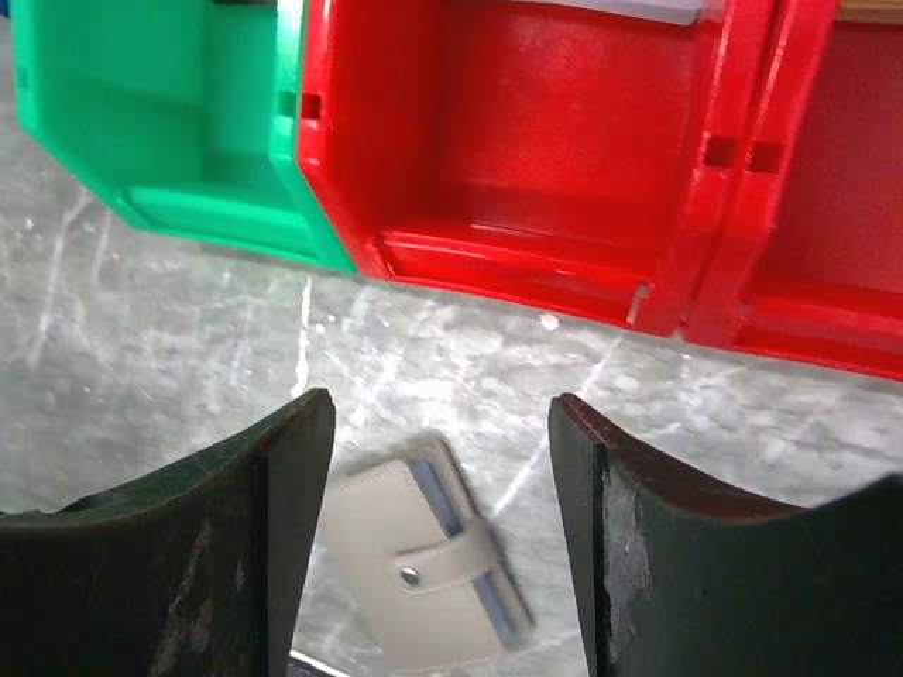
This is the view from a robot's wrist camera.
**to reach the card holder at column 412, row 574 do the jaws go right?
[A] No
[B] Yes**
A

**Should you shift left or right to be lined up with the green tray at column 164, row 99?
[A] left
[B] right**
A

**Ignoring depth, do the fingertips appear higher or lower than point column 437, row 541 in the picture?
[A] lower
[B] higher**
B

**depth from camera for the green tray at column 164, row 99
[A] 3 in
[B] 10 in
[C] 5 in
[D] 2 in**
B

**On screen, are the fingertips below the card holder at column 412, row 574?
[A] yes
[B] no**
B

